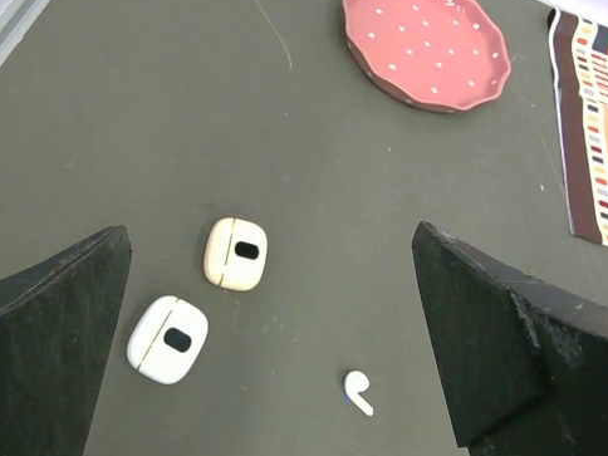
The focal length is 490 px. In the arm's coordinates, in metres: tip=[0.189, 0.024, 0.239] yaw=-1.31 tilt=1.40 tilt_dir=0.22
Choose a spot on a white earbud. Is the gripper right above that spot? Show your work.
White earbud: at (356, 383)
Where the gripper would land: (193, 355)
Error right in the picture ≈ 0.120 m
Error up in the picture ≈ -0.011 m
Picture right, in the arm's axes = (cos(yaw), sin(yaw)) = (cos(-1.31), sin(-1.31)) = (0.258, -0.966)
Picture up, in the arm's axes = (-sin(yaw), cos(yaw)) = (0.966, 0.258)
Move = error right · picture right + error up · picture up = 0.120 · (0.258, -0.966) + (-0.011) · (0.966, 0.258) = (0.020, -0.119) m
Target = tip + move = (0.189, 0.024) + (0.020, -0.119) = (0.209, -0.095) m
Length of the move = √(0.020² + (-0.119)²) = 0.121 m
Lined up (within 0.02 m)? 0.121 ≥ 0.02, so no
